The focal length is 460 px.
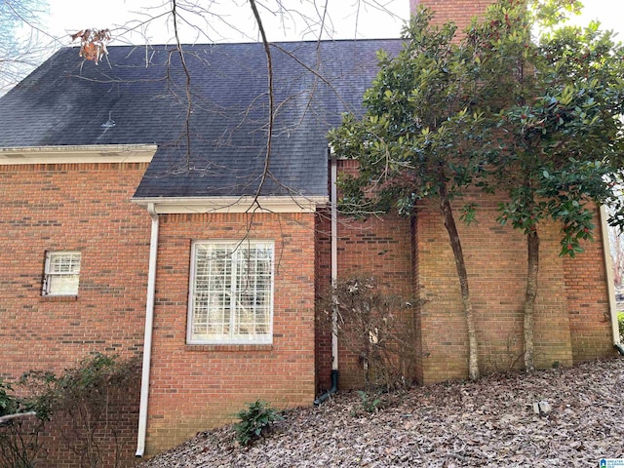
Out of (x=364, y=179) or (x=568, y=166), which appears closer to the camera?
(x=568, y=166)

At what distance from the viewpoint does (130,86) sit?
38.6ft

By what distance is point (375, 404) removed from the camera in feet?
22.6

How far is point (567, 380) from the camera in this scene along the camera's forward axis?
7031 millimetres

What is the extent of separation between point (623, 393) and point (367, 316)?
366 centimetres

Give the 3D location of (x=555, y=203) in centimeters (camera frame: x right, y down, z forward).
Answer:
(371, -47, 705)

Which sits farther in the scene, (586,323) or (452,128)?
(586,323)

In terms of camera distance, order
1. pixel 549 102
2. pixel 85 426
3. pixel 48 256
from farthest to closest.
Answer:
pixel 48 256, pixel 85 426, pixel 549 102

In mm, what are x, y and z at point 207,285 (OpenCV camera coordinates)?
(-1891, 923, 8328)

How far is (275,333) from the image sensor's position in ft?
26.0

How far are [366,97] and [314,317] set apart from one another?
3.91 meters

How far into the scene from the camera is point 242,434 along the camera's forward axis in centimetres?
667

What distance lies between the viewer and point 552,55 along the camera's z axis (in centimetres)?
735

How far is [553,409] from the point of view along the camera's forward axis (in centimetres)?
598

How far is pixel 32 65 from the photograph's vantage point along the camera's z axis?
695cm

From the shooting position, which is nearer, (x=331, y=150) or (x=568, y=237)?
(x=568, y=237)

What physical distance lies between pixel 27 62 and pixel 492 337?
8528 millimetres

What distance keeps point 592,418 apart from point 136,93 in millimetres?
11318

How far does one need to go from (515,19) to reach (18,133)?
10.1 meters

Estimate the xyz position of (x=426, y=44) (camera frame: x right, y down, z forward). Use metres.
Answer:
(1.93, -3.20, 7.78)

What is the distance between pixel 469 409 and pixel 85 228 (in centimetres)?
784

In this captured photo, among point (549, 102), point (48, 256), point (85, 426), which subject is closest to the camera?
point (549, 102)

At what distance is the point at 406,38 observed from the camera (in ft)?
26.8
